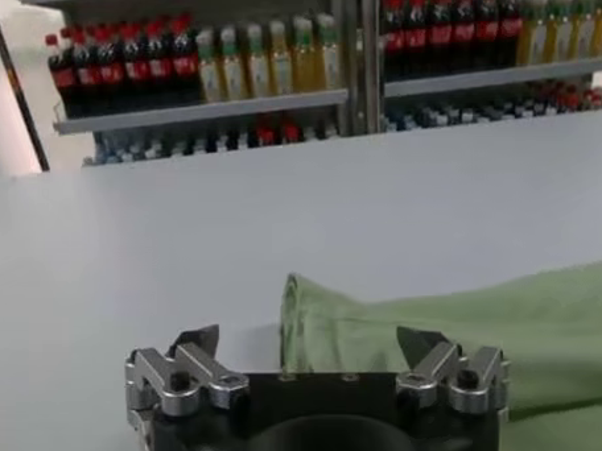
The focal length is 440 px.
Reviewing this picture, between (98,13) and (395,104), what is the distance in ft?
3.502

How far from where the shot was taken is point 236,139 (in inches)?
58.18

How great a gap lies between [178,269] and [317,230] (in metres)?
0.137

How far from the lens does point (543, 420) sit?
0.240m

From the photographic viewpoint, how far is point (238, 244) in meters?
0.415

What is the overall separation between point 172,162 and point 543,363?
52.4 centimetres

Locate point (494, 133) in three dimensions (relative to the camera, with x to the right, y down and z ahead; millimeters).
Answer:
(272, -129, 625)

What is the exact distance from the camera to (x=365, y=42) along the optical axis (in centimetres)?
117.0

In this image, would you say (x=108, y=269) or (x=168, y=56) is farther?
(x=168, y=56)

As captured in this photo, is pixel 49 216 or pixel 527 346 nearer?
pixel 527 346

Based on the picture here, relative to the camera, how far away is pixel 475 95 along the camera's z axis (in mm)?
1595

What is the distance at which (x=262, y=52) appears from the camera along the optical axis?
4.126 feet

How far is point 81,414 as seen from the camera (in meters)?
0.254

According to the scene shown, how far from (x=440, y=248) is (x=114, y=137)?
1473mm

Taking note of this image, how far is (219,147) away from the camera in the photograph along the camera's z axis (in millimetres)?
1391

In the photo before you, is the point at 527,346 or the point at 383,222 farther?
the point at 383,222

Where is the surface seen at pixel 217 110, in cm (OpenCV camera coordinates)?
(-25.0, -34.2, 128.6)
